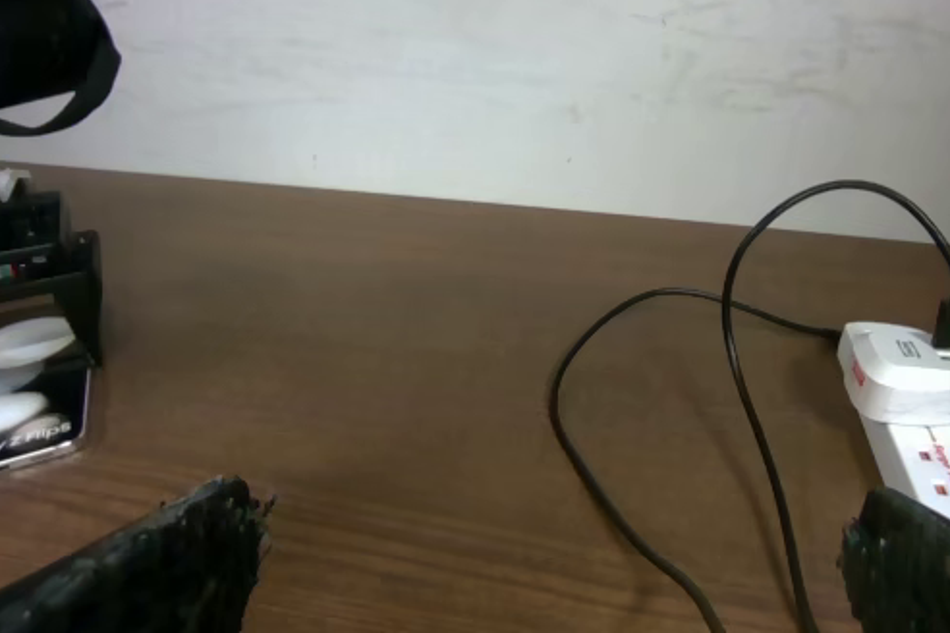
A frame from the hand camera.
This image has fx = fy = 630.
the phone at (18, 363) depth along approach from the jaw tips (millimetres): 251
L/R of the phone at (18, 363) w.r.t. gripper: left
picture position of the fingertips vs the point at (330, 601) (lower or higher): higher
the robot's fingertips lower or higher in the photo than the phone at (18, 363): lower
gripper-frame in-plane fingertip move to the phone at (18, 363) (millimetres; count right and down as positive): (-334, 131)
